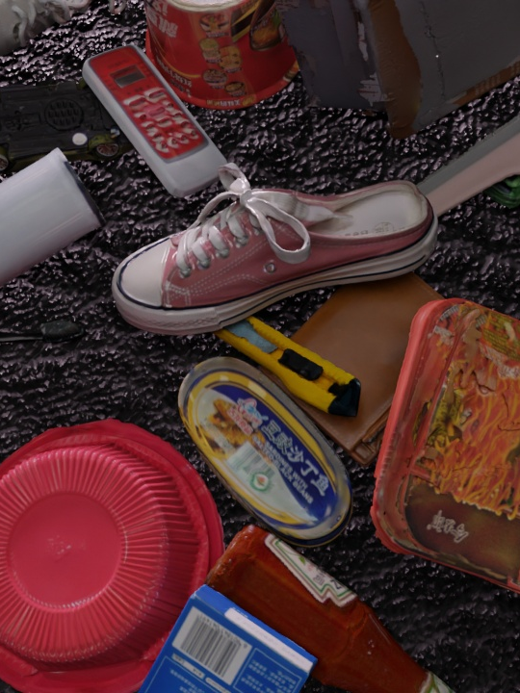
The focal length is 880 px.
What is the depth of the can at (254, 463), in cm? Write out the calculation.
Endpoints: (193, 367), (339, 533)
True span ≈ 15.2 cm
Span in pixels = sqrt((339 - 193)^2 + (533 - 367)^2) = 221 px
Distance = focal length * true span / span in pixels = 880 * 15.2 / 221 = 60.5 cm
